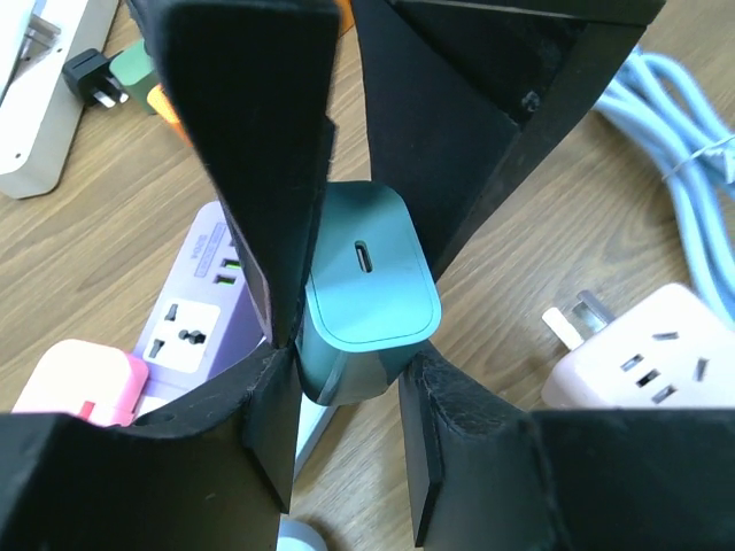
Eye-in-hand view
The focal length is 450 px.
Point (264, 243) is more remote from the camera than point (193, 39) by 3.0 cm.
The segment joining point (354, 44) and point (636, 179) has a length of 21.7 cm.
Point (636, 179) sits 23.4 cm from the camera.
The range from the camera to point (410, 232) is 10.1 cm.
